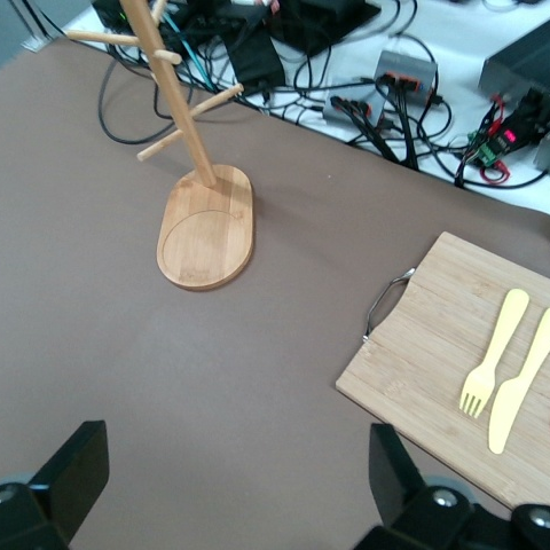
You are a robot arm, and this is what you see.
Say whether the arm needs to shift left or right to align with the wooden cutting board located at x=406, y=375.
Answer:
Right
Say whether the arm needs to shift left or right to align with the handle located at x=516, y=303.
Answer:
Right
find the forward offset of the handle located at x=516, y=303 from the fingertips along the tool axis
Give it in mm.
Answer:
319 millimeters
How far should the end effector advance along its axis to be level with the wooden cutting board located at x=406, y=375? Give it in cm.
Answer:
30.3 centimeters
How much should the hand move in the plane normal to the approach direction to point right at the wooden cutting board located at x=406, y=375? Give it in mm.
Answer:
Right: 159 millimeters, then down: 66 millimeters
